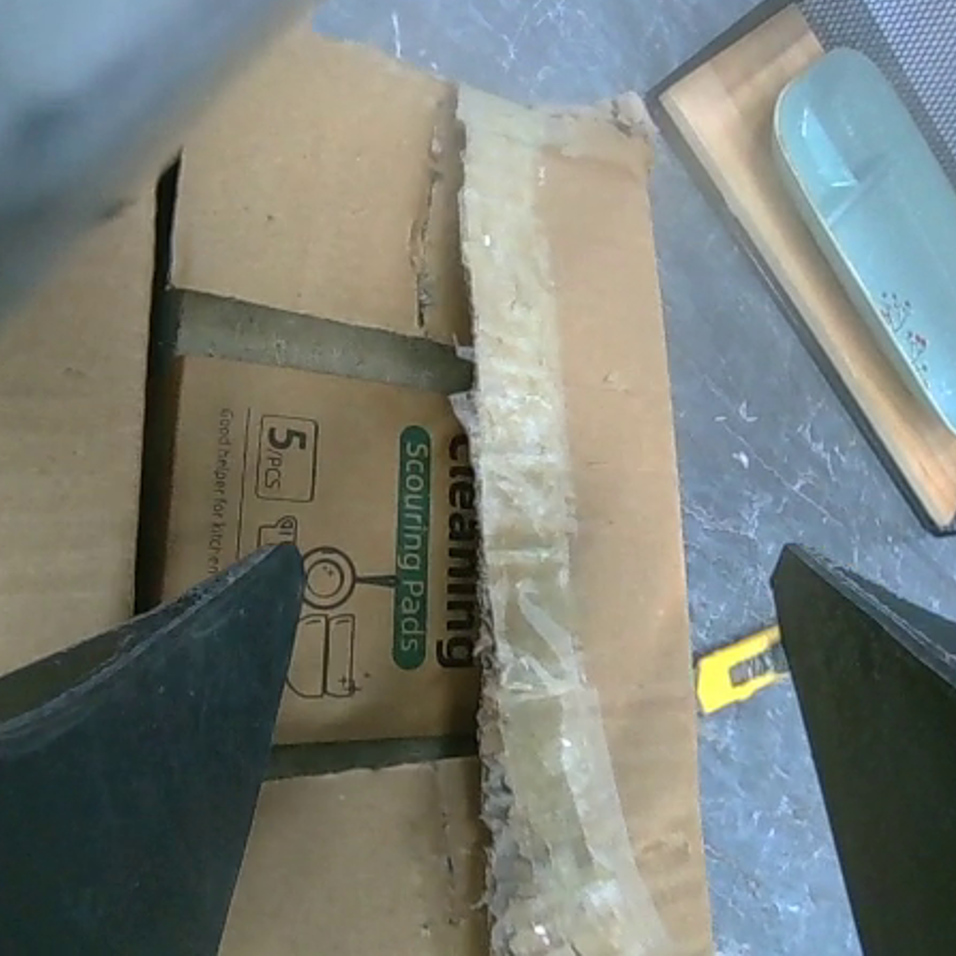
<question>If the gripper moved sideways into the yellow cutter, which side of the gripper, right or left, would trail behind the contact, as the camera sees it?
1) right
2) left</question>
<answer>2</answer>
<question>To back away from the yellow cutter, should the gripper move toward the left or right side of the image?
1) right
2) left</question>
<answer>2</answer>
